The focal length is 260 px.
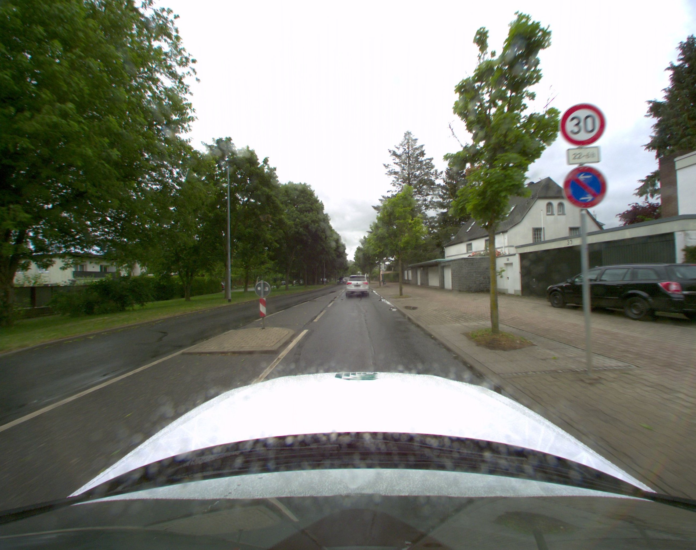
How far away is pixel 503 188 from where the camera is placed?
4.67 metres

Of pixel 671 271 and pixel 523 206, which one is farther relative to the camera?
pixel 523 206

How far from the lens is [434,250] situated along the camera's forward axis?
42.8 m

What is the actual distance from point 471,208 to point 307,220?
22255 millimetres

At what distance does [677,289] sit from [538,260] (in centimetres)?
849

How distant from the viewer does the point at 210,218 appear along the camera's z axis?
21045 mm

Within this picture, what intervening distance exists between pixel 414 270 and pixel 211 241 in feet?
76.4

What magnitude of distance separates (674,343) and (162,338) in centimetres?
1060

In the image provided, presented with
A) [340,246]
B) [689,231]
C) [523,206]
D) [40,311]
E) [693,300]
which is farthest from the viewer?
[340,246]

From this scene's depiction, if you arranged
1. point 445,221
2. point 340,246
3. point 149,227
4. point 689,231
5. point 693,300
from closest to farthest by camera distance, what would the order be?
point 693,300 → point 689,231 → point 149,227 → point 445,221 → point 340,246

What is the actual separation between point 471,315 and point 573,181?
231 inches

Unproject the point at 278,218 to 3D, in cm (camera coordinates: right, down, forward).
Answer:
(-569, -414, 1994)

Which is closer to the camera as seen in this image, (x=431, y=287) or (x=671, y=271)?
(x=671, y=271)

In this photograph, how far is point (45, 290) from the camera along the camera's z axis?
1658 centimetres

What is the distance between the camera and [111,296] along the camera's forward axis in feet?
48.5

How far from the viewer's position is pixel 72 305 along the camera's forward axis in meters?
13.3

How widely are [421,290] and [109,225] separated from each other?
20.2 meters

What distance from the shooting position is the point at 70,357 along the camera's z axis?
508cm

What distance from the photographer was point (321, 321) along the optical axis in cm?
886

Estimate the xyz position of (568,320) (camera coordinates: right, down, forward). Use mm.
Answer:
(5818, 1253, 7025)

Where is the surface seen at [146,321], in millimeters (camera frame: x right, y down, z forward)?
(-7030, 1614, 8867)

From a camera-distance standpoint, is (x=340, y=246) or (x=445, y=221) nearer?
(x=445, y=221)

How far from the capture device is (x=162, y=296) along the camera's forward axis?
27.4 meters
